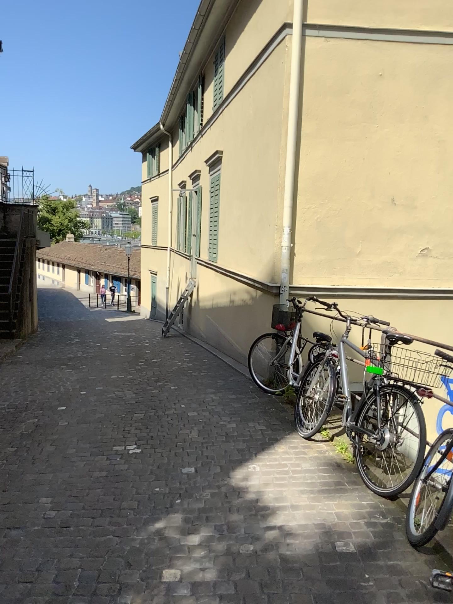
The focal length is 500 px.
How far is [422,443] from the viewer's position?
9.78ft

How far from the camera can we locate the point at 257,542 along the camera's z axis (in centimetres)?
262

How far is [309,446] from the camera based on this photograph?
4004 millimetres

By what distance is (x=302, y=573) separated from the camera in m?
2.36

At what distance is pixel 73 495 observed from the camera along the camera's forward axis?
10.5 feet

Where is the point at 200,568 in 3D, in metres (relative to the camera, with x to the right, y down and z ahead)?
(-0.13, 1.29, 2.41)

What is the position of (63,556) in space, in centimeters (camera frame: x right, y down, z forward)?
(-82, 129, 253)

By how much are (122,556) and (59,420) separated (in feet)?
7.89

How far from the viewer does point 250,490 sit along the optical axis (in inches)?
127

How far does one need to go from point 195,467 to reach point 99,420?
57.8 inches

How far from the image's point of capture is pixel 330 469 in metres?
3.55

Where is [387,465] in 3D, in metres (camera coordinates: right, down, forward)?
(1.12, 1.15, 3.52)

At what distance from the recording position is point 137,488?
3273mm

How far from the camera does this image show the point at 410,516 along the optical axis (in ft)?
9.14
